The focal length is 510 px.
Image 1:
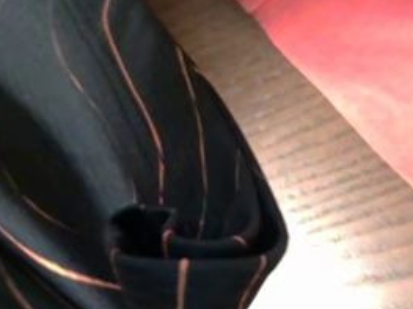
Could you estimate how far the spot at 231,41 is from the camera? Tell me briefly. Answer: About 18.2 cm.
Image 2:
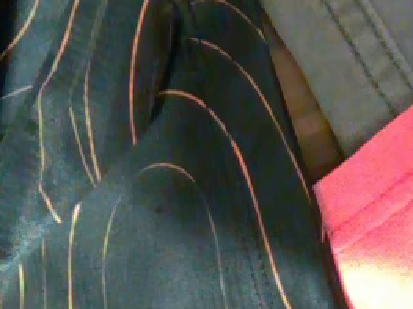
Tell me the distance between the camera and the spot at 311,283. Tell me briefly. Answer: It's about 13.2 cm away.
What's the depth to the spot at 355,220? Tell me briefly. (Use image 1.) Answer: Estimated at 18.6 cm.
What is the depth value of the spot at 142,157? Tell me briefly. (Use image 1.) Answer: 18.4 cm from the camera.
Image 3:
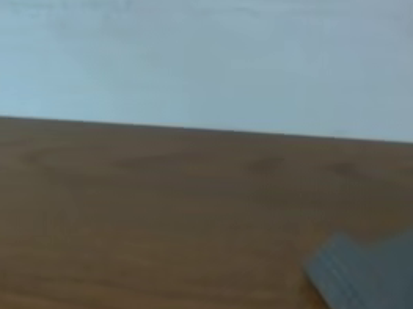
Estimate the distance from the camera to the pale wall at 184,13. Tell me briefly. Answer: Approximately 56.1 cm.
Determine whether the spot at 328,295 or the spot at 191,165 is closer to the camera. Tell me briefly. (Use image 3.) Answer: The spot at 328,295 sits closer.
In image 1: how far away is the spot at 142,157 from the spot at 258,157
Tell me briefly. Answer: Roughly 4.2 cm in a straight line.
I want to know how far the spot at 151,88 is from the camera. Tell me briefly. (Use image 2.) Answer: Close to 13.6 cm.
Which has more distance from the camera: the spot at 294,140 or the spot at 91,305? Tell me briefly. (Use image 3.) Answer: That would be the spot at 294,140.
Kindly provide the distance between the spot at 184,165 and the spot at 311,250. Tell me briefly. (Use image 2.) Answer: It comes to 4.0 cm.
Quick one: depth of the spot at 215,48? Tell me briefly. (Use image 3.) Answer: About 57.2 cm from the camera.
